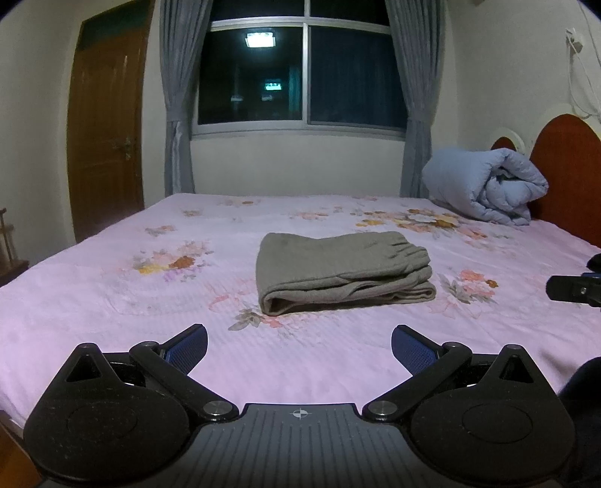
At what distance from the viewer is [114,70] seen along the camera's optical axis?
146.5cm

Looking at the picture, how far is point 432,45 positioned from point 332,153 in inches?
48.57

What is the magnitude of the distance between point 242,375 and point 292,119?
1.933 meters

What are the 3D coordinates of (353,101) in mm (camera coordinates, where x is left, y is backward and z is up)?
(-382, -1810, 1169)

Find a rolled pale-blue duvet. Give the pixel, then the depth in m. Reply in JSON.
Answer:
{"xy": [488, 185], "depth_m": 0.947}

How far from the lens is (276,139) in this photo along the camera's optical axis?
1.823 metres

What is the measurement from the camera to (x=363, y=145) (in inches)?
73.43

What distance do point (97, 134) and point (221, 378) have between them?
2355 mm

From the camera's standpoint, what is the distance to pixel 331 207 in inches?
44.57

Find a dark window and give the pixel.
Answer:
[296,75]

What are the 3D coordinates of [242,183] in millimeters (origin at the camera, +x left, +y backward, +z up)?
(412, -1883, 537)

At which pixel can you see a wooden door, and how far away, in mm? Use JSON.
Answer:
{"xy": [105, 127], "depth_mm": 1626}

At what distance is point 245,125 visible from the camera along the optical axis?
1807 mm

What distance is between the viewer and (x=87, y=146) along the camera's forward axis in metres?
1.657

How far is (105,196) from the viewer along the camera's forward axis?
1.810 metres

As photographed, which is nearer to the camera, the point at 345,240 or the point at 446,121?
the point at 345,240

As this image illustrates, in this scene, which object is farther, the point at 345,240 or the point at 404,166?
the point at 404,166

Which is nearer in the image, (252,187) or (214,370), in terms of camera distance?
(214,370)

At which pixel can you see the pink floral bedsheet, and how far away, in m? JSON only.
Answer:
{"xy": [112, 300], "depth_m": 0.394}

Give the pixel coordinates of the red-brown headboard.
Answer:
(567, 165)

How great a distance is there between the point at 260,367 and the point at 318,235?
0.503 metres

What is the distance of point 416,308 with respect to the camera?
39.6 cm
